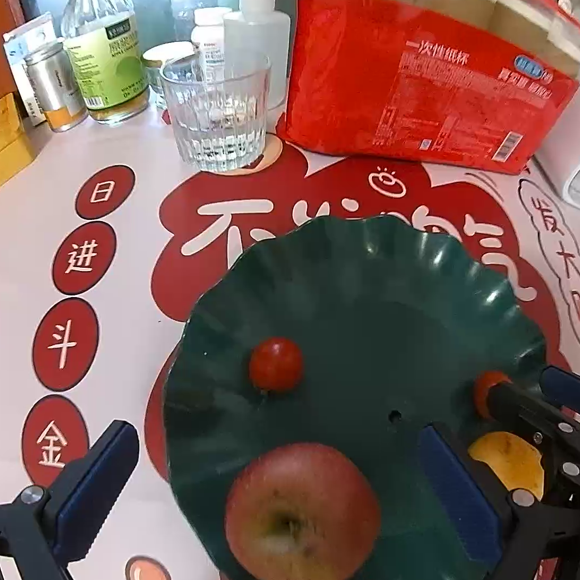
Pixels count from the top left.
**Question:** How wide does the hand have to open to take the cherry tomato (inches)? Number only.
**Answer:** 1.1

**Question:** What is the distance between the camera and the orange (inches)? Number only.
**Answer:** 4.9

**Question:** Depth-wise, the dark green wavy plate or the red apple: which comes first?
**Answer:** red apple

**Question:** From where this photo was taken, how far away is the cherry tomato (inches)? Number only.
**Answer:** 6.4

